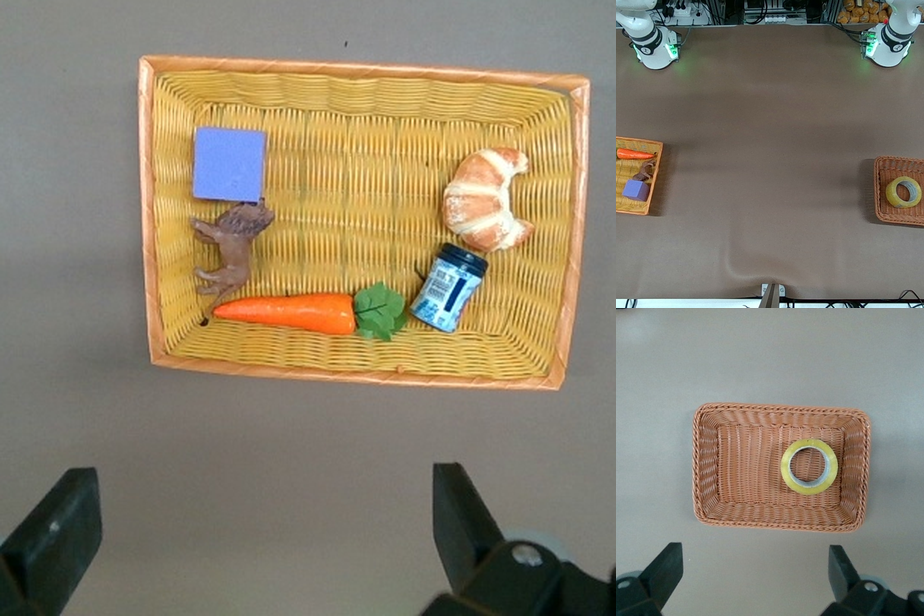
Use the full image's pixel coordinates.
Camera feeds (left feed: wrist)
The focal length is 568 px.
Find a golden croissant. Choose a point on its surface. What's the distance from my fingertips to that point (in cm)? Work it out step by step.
Where the fingertips would meet: pixel (268, 473), depth: about 16.4 cm
Golden croissant: pixel (485, 200), depth: about 51.4 cm
Forward = object depth - fingertip depth = 51.4 - 16.4 = 35.0 cm
Right of the fingertips: about 17.3 cm
Down from the fingertips: about -12.1 cm
Distance = sqrt(forward^2 + right^2 + down^2) = sqrt(35.0^2 + 17.3^2 + (-12.1)^2) = 40.9 cm
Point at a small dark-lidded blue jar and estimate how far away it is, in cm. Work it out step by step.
Pixel: (448, 290)
Edge pixels: (431, 325), (467, 251)
Size in the image = sqrt((467 - 431)^2 + (325 - 251)^2) = 82 px
Actual size: about 7.7 cm
Depth = focal length * actual size / size in the image = 568 * 7.7 / 82 = 53.3 cm
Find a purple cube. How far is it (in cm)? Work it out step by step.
Pixel: (229, 164)
Edge pixels: (226, 201), (231, 129)
Size in the image = sqrt((231 - 226)^2 + (201 - 129)^2) = 72 px
Actual size: about 6.2 cm
Depth = focal length * actual size / size in the image = 568 * 6.2 / 72 = 48.9 cm
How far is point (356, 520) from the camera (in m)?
0.619
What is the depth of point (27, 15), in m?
0.545
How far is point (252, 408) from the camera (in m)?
0.602
